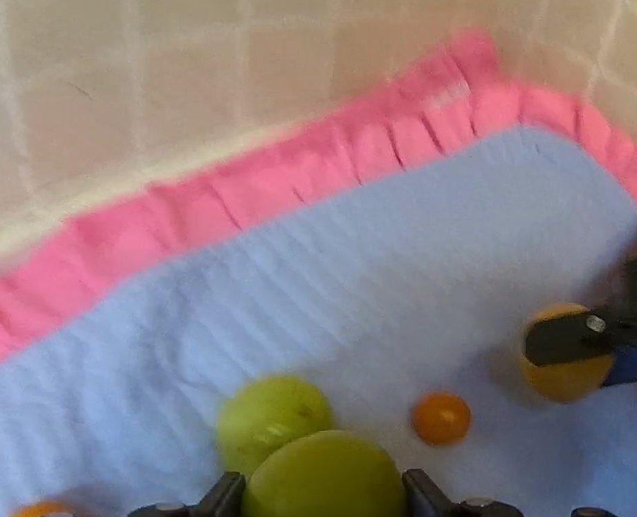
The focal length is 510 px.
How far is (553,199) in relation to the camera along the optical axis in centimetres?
38.8

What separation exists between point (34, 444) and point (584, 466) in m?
0.261

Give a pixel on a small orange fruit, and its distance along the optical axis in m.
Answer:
(442, 419), 0.211 m

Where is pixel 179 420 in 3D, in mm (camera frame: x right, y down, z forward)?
(-61, 70, 210)

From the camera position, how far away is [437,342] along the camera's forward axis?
0.866 feet

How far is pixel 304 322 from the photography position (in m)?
0.263

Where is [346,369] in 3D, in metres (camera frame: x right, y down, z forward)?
(0.014, 0.054, 0.243)

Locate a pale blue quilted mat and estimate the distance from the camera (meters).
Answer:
[388, 264], 0.305 meters

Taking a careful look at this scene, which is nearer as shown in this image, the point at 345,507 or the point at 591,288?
the point at 345,507

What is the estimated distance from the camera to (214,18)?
0.949 ft

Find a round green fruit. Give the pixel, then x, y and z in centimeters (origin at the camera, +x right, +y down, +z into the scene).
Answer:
(325, 513), at (0.2, 6.2, 11.5)

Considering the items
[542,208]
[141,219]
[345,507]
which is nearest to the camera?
[345,507]

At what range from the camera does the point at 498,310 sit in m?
0.289

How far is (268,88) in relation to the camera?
0.350m

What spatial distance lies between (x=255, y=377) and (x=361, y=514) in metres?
0.125

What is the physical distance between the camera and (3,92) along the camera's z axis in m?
0.226

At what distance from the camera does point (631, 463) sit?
0.710ft

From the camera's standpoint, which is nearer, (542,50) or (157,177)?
(157,177)

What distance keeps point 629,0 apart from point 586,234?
0.230 metres

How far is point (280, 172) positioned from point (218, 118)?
57 millimetres

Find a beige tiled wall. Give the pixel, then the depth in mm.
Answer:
(11, 52), 216 mm
